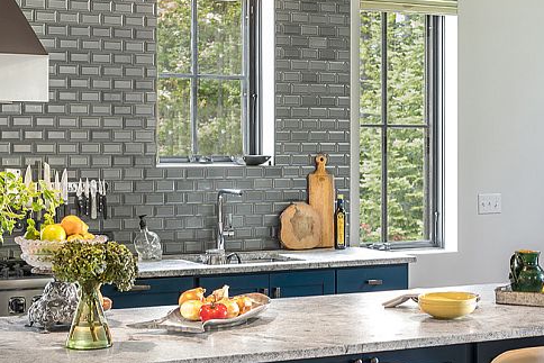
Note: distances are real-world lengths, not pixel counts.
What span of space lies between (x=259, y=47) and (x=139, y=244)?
1.40m

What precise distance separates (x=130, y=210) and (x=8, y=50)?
116 cm

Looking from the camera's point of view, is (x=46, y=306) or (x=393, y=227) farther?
(x=393, y=227)

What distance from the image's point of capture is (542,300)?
4563mm

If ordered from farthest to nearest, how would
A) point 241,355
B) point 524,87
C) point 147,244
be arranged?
1. point 524,87
2. point 147,244
3. point 241,355

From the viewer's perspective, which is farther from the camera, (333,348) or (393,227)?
(393,227)

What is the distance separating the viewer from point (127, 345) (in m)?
3.78

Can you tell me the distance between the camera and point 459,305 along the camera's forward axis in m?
4.24

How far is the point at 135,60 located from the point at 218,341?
118 inches

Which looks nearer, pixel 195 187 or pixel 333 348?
pixel 333 348

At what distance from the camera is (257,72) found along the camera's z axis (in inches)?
278

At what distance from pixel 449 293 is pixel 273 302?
0.68m

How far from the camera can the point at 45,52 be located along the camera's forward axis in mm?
5932

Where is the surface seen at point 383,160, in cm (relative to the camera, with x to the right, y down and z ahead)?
(68, -13, 747)

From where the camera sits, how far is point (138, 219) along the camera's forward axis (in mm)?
6580

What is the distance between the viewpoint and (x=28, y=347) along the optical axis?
3.74m

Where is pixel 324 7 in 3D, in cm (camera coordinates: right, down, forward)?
(30, -98, 702)

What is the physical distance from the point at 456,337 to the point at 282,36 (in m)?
3.28

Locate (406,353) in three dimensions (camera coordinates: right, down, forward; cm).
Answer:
(46, 59, 415)

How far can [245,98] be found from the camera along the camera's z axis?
7.09 metres

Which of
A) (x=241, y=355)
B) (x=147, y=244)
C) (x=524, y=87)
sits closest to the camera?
(x=241, y=355)

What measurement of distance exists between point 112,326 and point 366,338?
2.83ft

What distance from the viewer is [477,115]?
738cm
